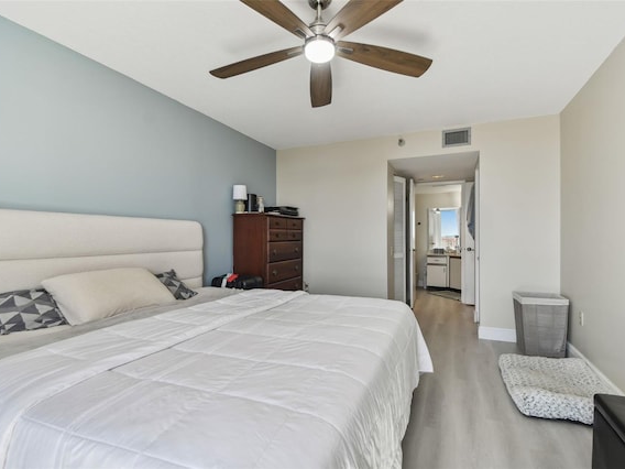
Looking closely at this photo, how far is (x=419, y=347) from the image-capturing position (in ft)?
7.12

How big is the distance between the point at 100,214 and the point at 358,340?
2.18 metres

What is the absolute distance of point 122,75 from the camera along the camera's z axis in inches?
99.2

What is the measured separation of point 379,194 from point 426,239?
3872 mm

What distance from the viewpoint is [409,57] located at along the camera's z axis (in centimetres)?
172

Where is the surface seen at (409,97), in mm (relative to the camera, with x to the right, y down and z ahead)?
(936, -1314, 2869)

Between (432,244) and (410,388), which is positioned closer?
(410,388)

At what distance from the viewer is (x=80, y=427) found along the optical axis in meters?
0.80

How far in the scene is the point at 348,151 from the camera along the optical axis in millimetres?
4252

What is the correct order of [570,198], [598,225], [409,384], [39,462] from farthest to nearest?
[570,198], [598,225], [409,384], [39,462]

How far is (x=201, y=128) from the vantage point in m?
3.30

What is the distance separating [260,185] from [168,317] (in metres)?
2.80

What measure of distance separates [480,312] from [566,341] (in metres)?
0.81

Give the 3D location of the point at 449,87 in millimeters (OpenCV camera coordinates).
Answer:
(1225, -1312, 2666)

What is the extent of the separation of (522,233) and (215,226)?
351 cm

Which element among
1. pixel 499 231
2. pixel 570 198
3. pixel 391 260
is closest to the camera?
pixel 570 198

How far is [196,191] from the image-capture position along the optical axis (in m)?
3.23

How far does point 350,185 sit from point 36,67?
3.25m

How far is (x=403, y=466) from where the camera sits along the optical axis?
1546mm

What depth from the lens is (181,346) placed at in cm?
136

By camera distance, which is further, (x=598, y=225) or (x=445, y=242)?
(x=445, y=242)

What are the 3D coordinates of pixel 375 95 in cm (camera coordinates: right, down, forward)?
(60, -132, 284)
